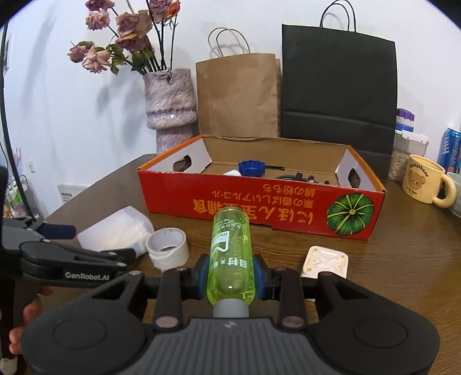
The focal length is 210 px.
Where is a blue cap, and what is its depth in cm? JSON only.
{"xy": [251, 168], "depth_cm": 41.1}
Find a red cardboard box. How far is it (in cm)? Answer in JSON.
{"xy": [259, 202], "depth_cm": 25.2}
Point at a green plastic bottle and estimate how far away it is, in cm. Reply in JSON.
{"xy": [230, 254], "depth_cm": 12.9}
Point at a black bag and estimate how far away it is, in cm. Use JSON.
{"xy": [338, 89], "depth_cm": 34.1}
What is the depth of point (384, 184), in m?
0.384
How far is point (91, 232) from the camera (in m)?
0.211
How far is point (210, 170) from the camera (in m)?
0.460
